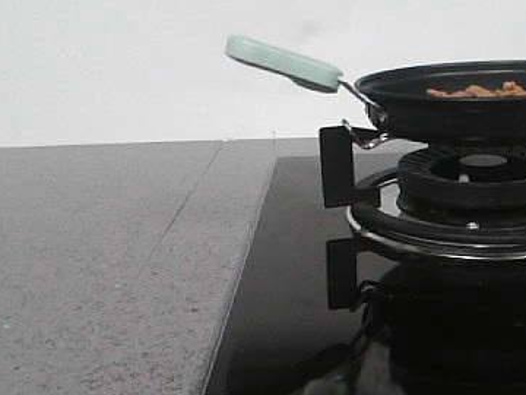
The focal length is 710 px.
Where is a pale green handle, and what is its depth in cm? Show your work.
Position in the image: (282, 62)
Opposite edges: (225, 45), (344, 85)
Apparent span = sqrt((344 - 225)^2 + (85 - 45)^2) = 126 px
Real span: about 6.7 cm
Depth = focal length * real span / apparent span = 710 * 6.7 / 126 = 37.8 cm
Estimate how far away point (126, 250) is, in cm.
43.9
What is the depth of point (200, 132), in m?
0.71
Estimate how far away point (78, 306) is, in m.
0.37
